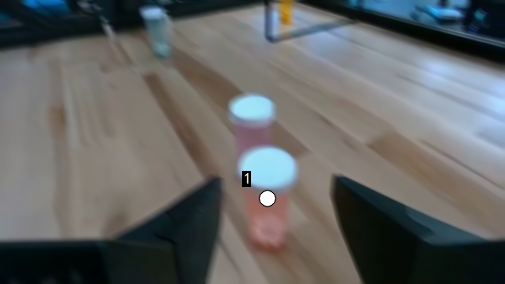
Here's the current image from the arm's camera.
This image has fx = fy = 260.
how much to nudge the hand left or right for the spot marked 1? left 6 millimeters
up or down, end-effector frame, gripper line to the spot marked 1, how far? down 9 millimeters
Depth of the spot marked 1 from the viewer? ~116 millimeters
